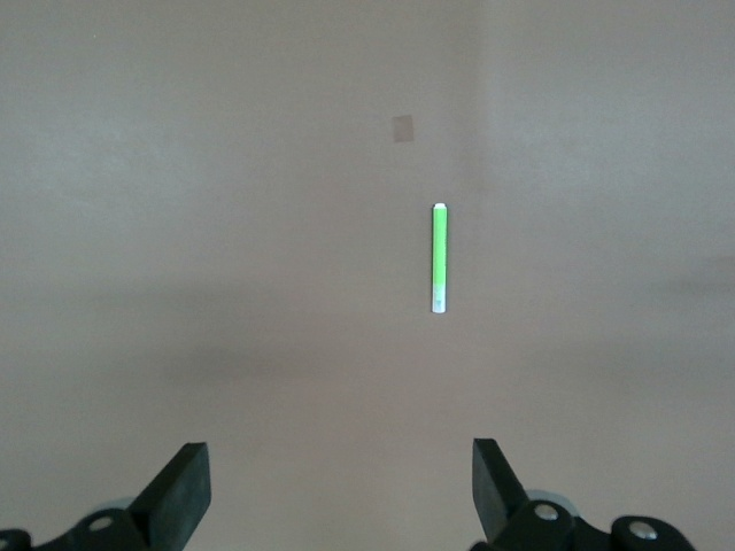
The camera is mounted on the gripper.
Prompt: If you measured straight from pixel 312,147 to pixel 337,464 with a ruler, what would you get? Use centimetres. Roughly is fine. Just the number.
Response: 41

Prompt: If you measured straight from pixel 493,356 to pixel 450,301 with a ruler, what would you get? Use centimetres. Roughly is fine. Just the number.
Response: 9

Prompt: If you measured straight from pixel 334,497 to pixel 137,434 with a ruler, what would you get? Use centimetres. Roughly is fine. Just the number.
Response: 28

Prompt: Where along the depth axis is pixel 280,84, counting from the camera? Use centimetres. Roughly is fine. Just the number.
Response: 52

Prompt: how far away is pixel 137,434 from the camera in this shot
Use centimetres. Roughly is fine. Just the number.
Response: 58

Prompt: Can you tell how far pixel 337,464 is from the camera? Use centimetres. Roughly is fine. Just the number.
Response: 59

